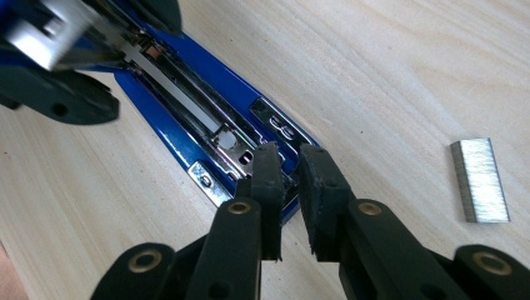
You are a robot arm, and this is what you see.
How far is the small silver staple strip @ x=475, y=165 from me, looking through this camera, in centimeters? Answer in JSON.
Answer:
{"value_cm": 12}
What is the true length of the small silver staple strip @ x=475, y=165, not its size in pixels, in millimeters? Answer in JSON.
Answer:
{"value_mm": 34}
